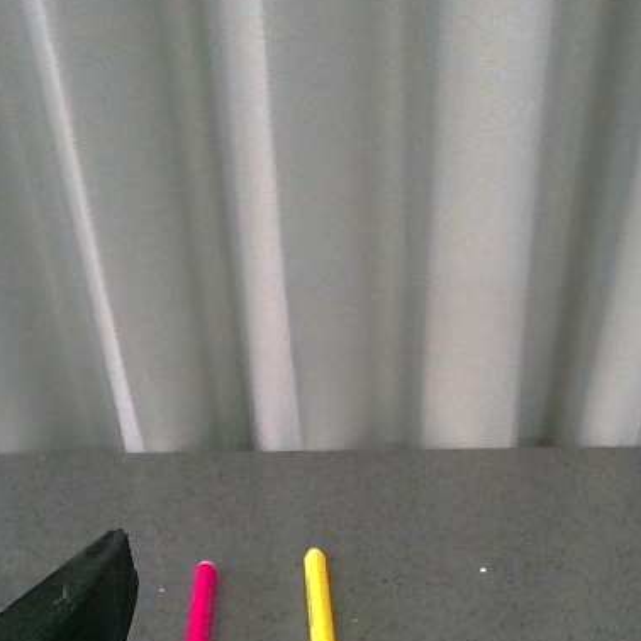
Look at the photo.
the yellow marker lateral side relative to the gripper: left
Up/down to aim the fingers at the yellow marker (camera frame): down
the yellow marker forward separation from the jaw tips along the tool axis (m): 0.254
